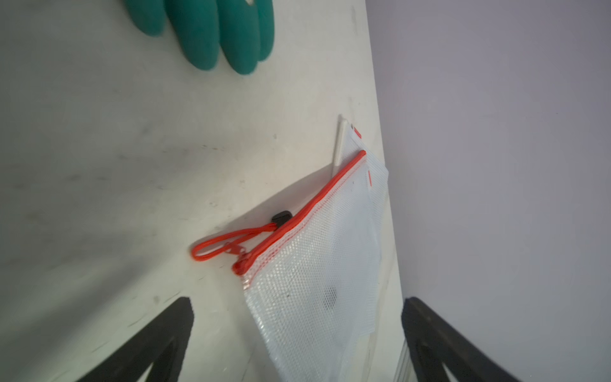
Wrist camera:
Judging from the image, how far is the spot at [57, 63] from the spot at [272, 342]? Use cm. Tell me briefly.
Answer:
Just about 19.3 cm.
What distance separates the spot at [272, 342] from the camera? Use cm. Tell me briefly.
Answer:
Around 16.5 cm.
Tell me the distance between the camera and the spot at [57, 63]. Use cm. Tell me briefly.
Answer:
I'd say 8.7 cm.
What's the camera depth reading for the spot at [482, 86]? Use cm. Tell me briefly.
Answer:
About 32.9 cm from the camera.
